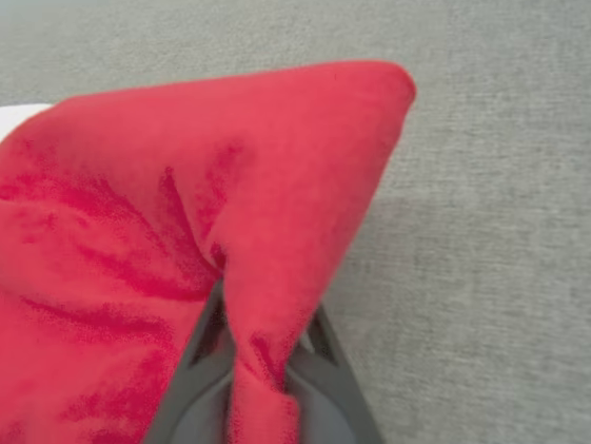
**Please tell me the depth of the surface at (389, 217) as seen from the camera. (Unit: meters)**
Around 0.150 meters.

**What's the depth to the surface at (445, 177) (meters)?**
Roughly 0.155 meters from the viewpoint.

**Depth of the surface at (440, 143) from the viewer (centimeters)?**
About 16.5 centimeters.

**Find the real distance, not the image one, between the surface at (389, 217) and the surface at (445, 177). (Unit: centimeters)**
Roughly 2.1 centimeters.

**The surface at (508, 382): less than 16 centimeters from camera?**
Yep

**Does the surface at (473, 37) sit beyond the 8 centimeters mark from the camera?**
Yep

